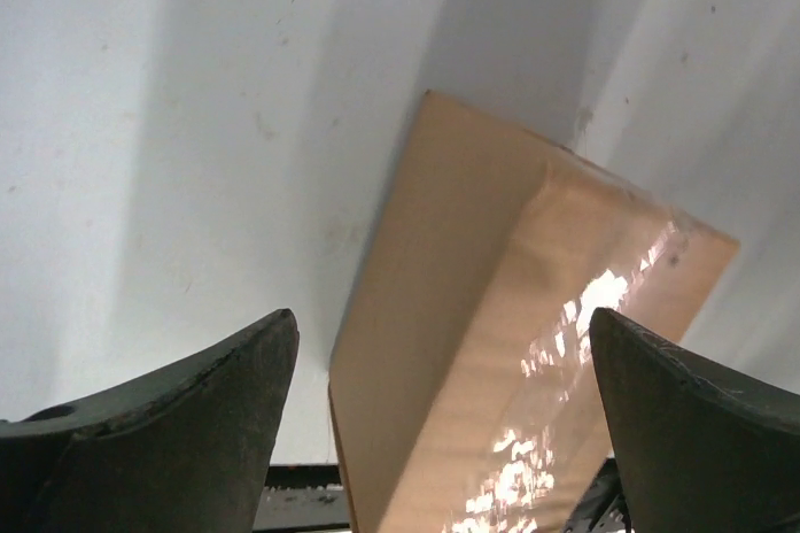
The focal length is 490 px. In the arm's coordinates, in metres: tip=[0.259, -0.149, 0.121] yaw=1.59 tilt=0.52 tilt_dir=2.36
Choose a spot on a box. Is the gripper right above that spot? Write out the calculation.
Box: at (523, 240)
Spot straight below the gripper: (354, 184)
Offset right in the image ≈ 0.027 m
Offset up in the image ≈ 0.019 m (as if seen from straight overhead; perspective puts the point's pixel below the landing spot)
Image right, in the arm's axes = (cos(yaw), sin(yaw)) = (cos(1.59), sin(1.59)) = (-0.019, 1.000)
Image up, in the arm's axes = (-sin(yaw), cos(yaw)) = (-1.000, -0.019)
Move = offset right * image right + offset up * image up = 0.027 * (-0.019, 1.000) + 0.019 * (-1.000, -0.019) = (-0.020, 0.027) m
Goal = tip + move = (0.259, -0.149) + (-0.020, 0.027) = (0.239, -0.122) m
Length of the move = sqrt((-0.020)^2 + 0.027^2) = 0.034 m
Lined up (within 0.02 m)? 0.034 >= 0.02, so no
